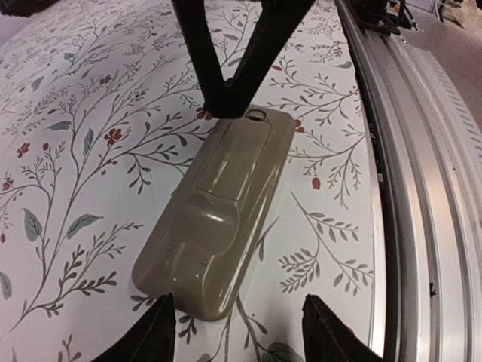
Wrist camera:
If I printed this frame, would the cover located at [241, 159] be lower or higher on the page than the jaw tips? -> The cover located at [241, 159] is higher in the frame.
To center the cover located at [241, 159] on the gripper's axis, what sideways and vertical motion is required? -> Move the gripper 0.1 centimeters right and 3.9 centimeters up.
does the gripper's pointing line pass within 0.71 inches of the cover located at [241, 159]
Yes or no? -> no
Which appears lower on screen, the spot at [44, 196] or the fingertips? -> The fingertips are lower in the picture.
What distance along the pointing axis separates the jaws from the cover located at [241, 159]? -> 6.0 centimeters ahead.
